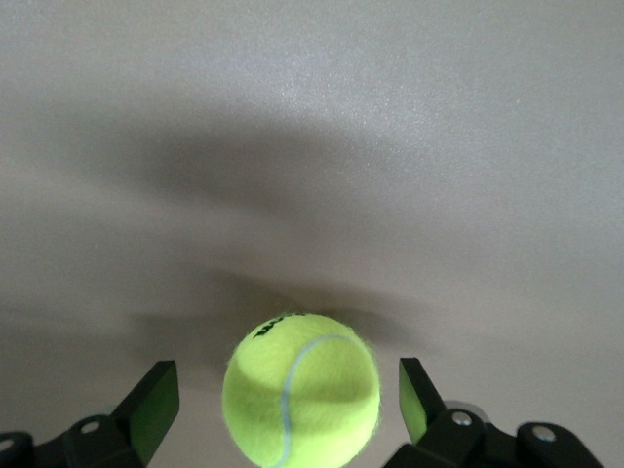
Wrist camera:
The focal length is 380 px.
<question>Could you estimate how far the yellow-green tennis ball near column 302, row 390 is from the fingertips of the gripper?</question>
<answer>3.4 cm.</answer>
